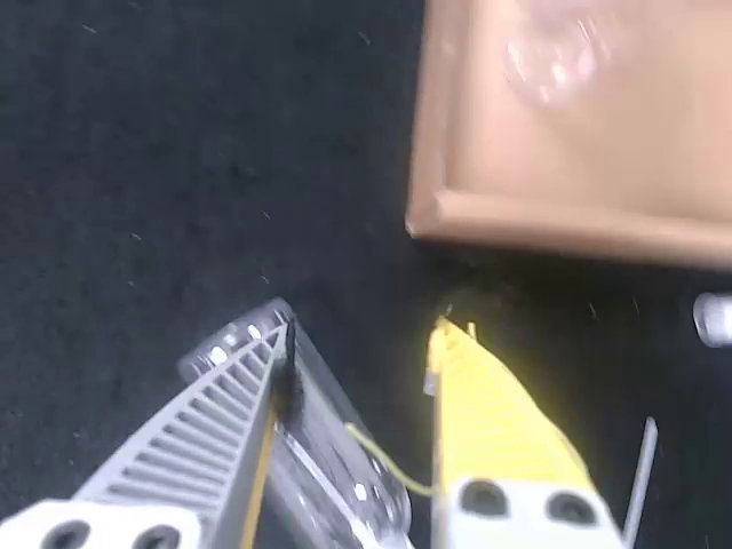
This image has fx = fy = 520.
* **camera depth of the surface at 46,352:** 18.6 centimeters.
* **3D dist the surface at 293,466 to the surface at 229,414:** 9.6 centimeters.
* **the surface at 78,458 depth value:** 18.6 centimeters.
* **greater camera distance (the surface at 448,426, the surface at 238,103):** The surface at 238,103.
* **camera-to-surface at 229,414 distance:** 9.8 centimeters.
